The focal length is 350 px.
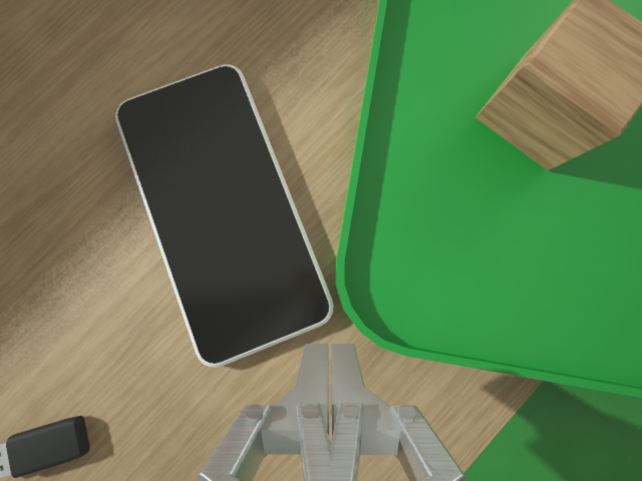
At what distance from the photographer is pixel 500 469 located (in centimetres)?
16.6

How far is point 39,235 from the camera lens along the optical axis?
0.178 metres

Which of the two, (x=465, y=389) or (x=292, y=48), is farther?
(x=292, y=48)

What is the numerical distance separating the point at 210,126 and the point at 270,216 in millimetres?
56

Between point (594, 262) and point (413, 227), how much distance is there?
9.2cm

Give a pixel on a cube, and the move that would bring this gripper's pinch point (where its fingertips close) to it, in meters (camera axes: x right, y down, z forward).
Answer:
(572, 85), offset (0.095, -0.101, 0.014)

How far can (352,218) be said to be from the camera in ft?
0.579

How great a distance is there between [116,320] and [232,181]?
0.090 meters

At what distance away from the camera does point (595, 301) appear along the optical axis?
17.2 centimetres

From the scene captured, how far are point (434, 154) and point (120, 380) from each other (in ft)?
0.635

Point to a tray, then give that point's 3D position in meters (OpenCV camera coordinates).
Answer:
[487, 211], at (0.085, -0.015, 0.177)

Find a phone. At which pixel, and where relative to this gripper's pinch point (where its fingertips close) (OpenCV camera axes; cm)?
(223, 215), offset (-5.1, -5.3, 4.9)

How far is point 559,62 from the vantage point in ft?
0.452

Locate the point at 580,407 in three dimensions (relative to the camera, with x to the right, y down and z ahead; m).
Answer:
(0.126, 0.081, 0.169)

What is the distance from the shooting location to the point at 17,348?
0.172 metres

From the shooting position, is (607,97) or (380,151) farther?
(380,151)

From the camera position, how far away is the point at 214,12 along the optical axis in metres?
0.193

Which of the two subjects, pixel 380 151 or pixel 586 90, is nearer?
pixel 586 90

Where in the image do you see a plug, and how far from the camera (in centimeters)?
[44, 447], 15.9 centimeters

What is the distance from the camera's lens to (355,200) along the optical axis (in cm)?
17.8

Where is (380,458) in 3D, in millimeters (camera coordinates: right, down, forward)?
(28, 104, 166)
